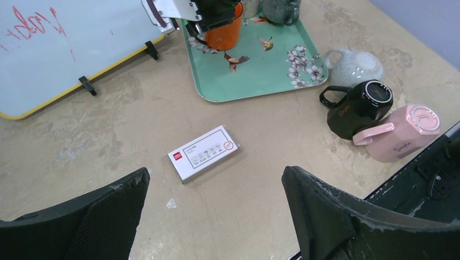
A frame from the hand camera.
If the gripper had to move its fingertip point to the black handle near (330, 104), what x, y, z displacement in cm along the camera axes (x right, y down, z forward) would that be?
(21.3, -8.4, 34.6)
